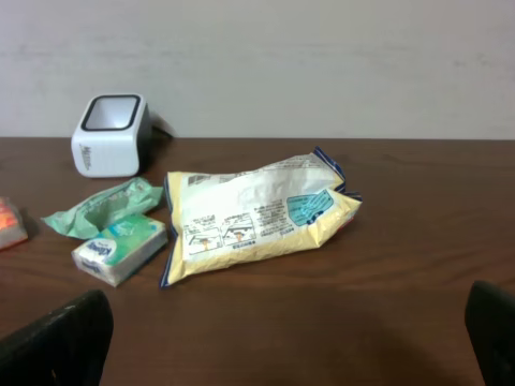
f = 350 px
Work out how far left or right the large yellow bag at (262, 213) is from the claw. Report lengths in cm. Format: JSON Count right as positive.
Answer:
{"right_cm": -2.0}
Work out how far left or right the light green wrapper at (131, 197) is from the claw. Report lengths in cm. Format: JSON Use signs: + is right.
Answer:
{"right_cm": -17.3}
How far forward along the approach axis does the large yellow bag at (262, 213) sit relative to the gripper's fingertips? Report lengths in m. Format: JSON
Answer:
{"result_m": 0.221}
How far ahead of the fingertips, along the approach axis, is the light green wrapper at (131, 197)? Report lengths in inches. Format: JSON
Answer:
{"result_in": 11.1}
